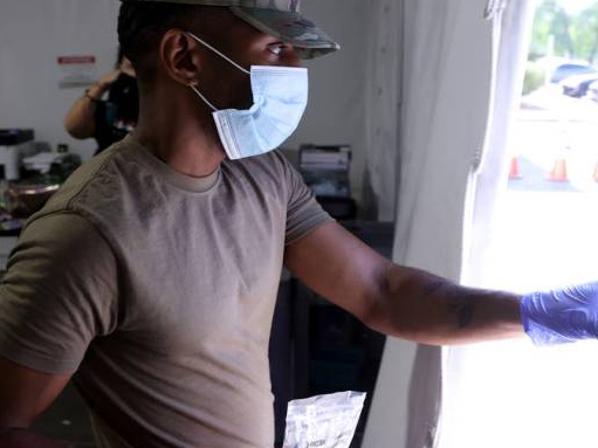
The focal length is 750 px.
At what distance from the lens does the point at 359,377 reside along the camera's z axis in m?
2.91

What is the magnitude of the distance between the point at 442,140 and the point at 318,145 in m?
3.04

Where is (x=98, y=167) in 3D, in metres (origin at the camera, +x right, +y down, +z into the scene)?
(-0.27, -0.08, 1.02)

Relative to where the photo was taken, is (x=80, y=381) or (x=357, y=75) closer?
(x=80, y=381)

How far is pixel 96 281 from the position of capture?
3.00ft

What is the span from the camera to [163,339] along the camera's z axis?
0.99 m

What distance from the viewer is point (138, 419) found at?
1034mm

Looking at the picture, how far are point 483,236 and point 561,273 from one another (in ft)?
0.66

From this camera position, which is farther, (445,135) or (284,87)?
(445,135)

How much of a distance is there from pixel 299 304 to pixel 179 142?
5.64ft

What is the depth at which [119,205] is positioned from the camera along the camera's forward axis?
970 millimetres

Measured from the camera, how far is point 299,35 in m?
1.05

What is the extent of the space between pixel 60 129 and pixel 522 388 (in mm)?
4236

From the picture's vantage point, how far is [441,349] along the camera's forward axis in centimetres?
129

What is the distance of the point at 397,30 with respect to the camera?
285 centimetres

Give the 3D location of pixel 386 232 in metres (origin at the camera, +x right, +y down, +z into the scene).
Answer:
(0.33, 0.03, 2.87)

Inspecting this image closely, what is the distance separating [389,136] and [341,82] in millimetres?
1670

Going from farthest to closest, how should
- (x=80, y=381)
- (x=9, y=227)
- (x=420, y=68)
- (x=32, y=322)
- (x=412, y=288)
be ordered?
(x=9, y=227), (x=420, y=68), (x=412, y=288), (x=80, y=381), (x=32, y=322)

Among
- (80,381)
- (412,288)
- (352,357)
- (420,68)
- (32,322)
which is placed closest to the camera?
(32,322)

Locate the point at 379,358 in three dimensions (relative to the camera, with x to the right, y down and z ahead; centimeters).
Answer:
(31, 52, 288)

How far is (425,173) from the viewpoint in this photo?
1484mm

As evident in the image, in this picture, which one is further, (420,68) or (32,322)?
(420,68)

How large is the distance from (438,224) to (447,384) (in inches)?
11.3
